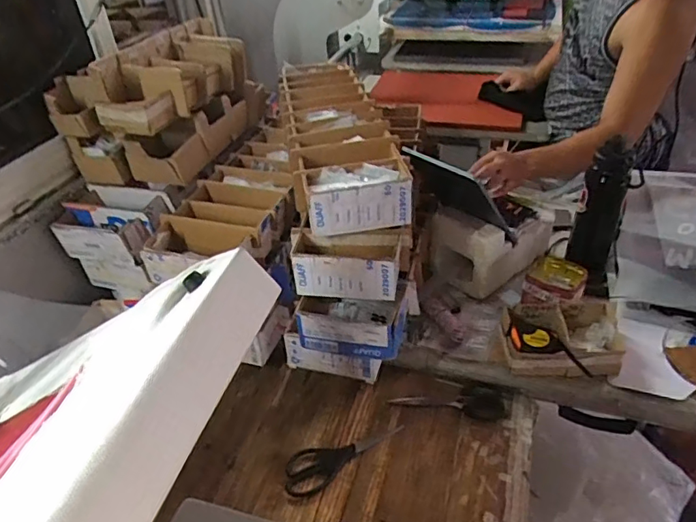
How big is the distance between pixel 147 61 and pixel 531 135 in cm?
96.1

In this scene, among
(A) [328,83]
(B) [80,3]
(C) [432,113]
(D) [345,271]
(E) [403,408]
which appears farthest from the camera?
(C) [432,113]

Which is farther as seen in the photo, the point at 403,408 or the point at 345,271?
the point at 403,408

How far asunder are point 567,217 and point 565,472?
0.545m

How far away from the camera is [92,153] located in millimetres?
926

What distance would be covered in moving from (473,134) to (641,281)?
2.053 ft

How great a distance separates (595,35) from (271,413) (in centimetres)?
106.7

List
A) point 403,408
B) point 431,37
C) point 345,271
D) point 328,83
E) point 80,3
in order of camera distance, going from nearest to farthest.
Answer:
point 345,271 < point 403,408 < point 80,3 < point 328,83 < point 431,37

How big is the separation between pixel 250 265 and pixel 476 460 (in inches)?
22.50

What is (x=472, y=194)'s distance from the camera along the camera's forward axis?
0.994 metres

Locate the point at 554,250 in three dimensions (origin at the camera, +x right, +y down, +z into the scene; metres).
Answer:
(0.450, -0.023, 1.131)

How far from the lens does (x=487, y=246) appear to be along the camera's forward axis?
952mm

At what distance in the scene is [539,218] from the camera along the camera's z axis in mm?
1016

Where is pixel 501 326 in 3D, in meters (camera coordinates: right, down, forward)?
(0.261, 0.111, 0.878)

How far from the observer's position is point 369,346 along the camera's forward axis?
770 mm

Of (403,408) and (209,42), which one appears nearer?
(403,408)

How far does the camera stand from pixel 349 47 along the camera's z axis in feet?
6.856

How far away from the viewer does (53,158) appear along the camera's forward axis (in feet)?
3.035

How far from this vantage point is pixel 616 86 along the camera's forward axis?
3.642 feet

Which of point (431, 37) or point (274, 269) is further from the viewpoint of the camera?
point (431, 37)

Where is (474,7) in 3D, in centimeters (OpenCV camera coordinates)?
(47.8, -95.6, 195.3)

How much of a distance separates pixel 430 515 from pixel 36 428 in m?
0.548

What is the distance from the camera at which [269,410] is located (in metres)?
0.856
